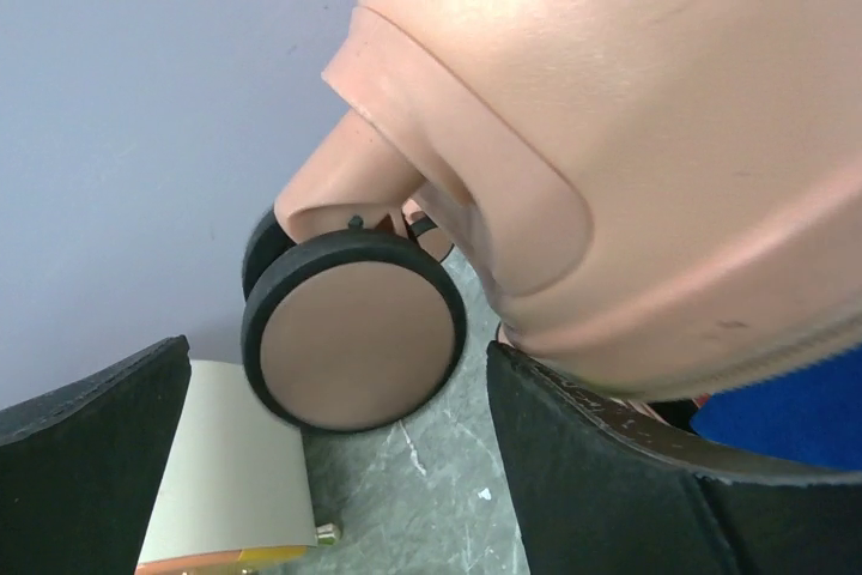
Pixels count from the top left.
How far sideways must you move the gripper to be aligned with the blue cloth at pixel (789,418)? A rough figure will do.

Looks like 0.25 m to the right.

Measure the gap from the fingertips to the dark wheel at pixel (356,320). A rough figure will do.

roughly 0.02 m

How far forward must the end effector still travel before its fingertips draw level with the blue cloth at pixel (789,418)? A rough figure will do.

Something like 0.05 m.

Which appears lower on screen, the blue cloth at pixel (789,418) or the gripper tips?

The blue cloth at pixel (789,418) is lower in the photo.

